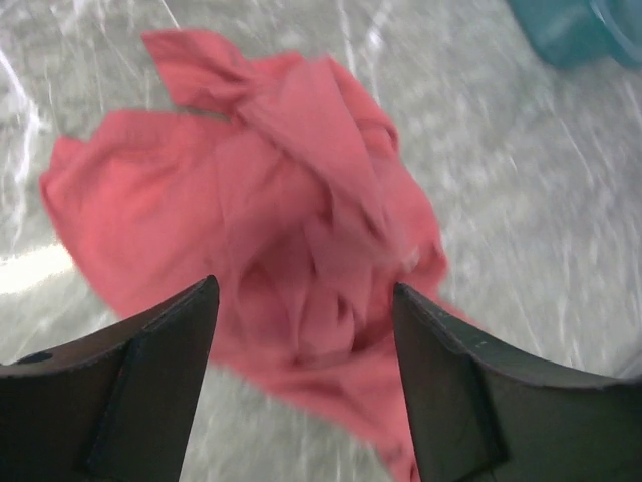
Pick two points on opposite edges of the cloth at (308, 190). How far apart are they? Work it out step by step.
Real size ~ 20.8 cm
Edge pixels: (212, 353), (366, 94)
Size in pixels = sqrt((366 - 212)**2 + (353 - 94)**2) = 301 px
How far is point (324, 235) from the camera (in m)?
0.224
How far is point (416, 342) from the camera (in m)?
0.111
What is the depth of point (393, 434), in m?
0.283
